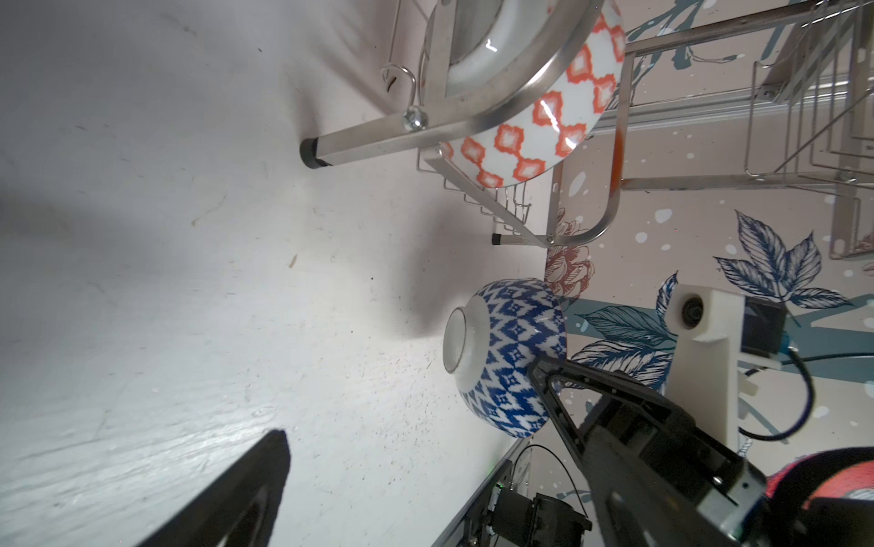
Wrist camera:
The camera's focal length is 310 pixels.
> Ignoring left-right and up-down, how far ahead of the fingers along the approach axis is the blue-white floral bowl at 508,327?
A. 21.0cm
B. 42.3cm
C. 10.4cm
C
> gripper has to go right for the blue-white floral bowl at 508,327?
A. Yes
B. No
A
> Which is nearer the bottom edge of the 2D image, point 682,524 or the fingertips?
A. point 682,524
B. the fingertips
A
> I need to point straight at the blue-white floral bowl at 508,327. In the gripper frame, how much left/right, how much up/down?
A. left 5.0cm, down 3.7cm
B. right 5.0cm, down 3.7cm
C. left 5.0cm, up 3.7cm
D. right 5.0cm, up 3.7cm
B
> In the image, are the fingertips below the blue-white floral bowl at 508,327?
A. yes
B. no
A
